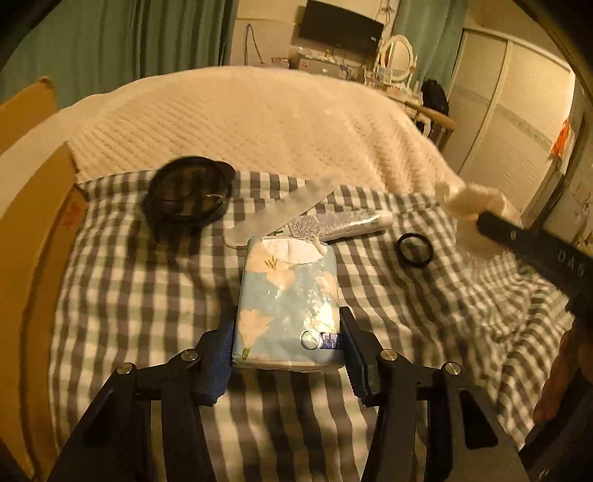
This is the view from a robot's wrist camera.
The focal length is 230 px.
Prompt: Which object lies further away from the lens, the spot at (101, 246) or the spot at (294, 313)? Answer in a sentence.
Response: It's the spot at (101, 246).

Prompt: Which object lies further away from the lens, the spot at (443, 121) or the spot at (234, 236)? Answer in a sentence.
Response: It's the spot at (443, 121).

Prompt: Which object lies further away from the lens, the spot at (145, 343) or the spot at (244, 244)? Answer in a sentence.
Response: It's the spot at (244, 244).

